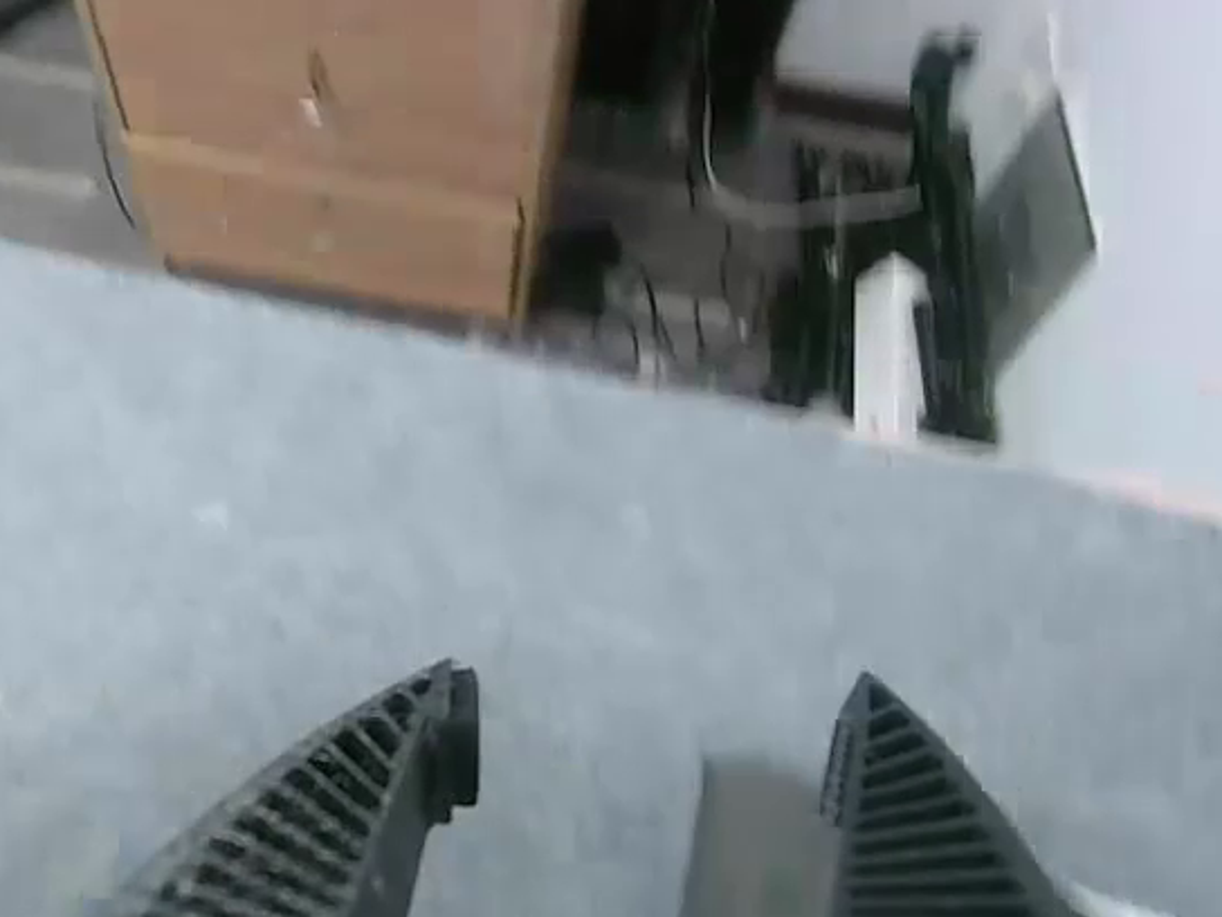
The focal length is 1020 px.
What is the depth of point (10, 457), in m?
0.425
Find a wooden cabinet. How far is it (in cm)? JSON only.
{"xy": [349, 138], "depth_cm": 115.1}
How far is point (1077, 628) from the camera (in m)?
0.411
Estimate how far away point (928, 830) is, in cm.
9.5
